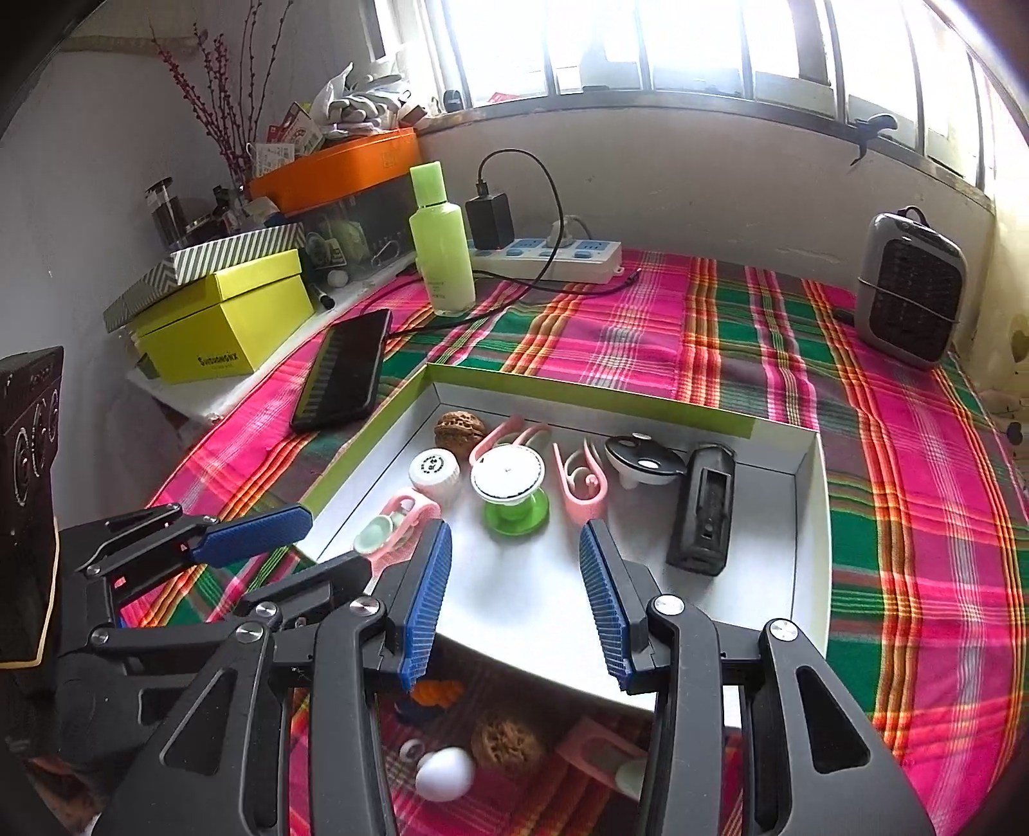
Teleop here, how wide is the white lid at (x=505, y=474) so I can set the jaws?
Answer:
Something like 3 cm.
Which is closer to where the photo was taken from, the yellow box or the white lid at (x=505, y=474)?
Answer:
the white lid
